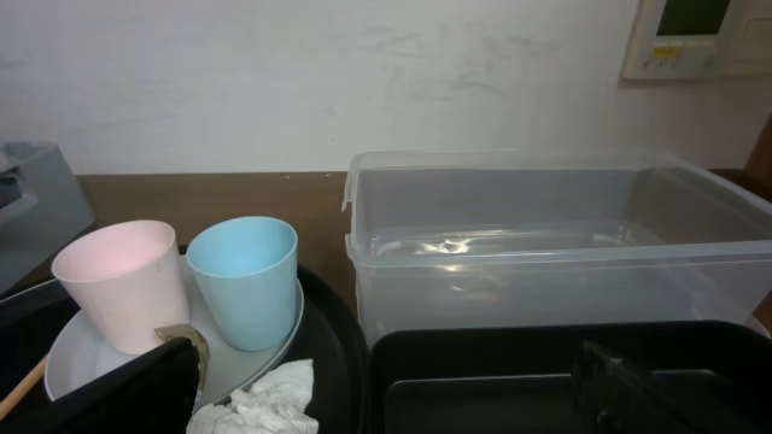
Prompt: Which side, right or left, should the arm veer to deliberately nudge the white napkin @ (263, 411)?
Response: left

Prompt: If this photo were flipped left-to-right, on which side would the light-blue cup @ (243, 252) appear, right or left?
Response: right

